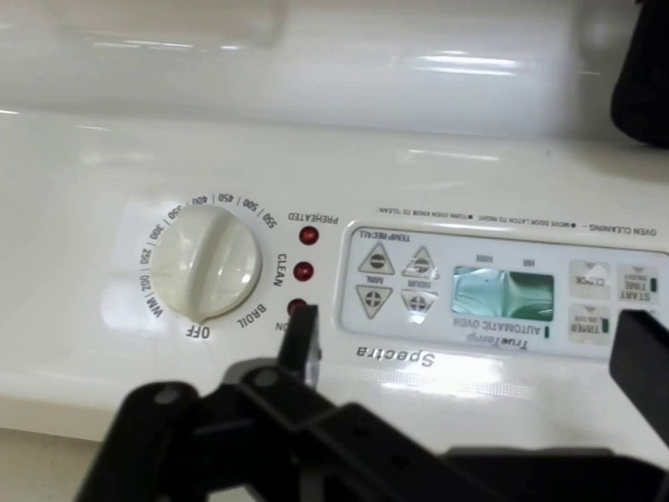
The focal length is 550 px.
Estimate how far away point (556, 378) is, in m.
0.231
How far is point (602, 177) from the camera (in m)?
0.252
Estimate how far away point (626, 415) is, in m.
0.224
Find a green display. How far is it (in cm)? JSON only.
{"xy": [494, 293], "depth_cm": 24.3}
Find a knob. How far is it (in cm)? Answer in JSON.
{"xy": [205, 258], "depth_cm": 23.8}
